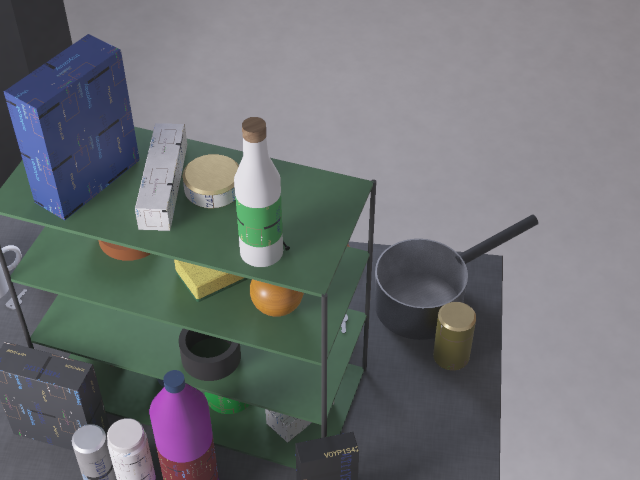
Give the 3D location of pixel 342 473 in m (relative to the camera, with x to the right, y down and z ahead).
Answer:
(0.035, 0.363, 1.651)

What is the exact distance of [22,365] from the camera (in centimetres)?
168.8

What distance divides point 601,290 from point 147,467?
6.000ft

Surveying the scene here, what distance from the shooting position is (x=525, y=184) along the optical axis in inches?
135.82

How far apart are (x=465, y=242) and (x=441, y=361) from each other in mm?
1405

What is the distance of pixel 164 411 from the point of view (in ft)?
5.08

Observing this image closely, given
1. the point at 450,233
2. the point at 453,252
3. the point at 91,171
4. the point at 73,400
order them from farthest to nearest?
1. the point at 450,233
2. the point at 453,252
3. the point at 73,400
4. the point at 91,171

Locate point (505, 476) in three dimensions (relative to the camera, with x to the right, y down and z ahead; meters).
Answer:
(0.475, 0.605, 2.721)

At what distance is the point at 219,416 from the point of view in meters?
1.84

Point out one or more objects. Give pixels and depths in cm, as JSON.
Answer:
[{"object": "jar", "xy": [130, 451], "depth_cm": 164.9}]

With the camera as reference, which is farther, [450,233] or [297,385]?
[450,233]

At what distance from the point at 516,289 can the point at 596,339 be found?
0.905 feet

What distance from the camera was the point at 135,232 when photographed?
1.50 meters

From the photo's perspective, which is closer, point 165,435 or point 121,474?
point 165,435

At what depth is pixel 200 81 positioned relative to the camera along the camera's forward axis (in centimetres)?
381.2

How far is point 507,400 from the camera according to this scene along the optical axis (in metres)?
2.88

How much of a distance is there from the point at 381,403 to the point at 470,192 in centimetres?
166.0

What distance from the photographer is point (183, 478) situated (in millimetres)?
1646
